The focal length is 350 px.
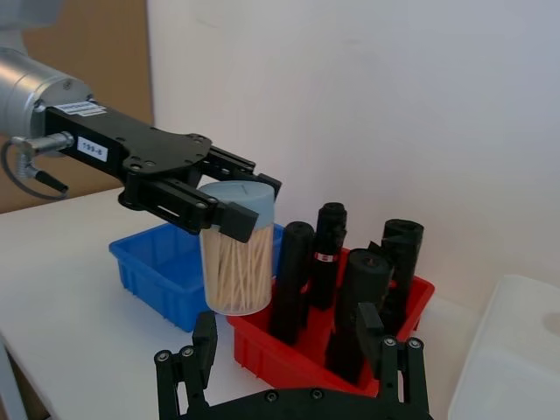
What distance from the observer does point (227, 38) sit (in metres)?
0.698

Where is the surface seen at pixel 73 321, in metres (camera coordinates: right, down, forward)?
(-0.273, 0.148, 0.455)

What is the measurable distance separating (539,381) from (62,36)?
995mm

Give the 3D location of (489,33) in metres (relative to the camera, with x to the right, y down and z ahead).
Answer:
(0.266, -0.223, 0.430)

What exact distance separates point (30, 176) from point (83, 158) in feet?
0.245

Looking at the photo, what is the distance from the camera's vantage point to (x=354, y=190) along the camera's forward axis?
24.10 inches

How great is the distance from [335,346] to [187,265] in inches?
12.46

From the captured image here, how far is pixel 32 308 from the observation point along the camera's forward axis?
1.550ft

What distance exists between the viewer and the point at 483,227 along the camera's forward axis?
49.5cm

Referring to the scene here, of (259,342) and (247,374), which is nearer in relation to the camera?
(259,342)

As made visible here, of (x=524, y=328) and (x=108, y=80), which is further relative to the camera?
(x=108, y=80)

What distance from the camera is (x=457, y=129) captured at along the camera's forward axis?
48.3cm

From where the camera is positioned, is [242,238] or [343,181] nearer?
[242,238]

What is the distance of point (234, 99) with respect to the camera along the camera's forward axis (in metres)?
0.729

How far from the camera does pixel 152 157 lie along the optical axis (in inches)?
7.91

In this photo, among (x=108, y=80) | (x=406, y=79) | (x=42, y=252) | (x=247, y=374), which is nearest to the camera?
(x=247, y=374)

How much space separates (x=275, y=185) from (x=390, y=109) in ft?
1.189

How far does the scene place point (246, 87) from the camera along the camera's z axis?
2.303ft

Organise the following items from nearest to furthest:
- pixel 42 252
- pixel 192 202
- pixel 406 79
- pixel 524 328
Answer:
1. pixel 192 202
2. pixel 524 328
3. pixel 406 79
4. pixel 42 252

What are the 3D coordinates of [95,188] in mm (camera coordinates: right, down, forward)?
(-455, -55, 852)

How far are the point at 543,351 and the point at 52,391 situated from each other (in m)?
0.568

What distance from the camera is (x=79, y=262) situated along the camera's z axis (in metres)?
0.570

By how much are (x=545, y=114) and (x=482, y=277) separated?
0.241 m
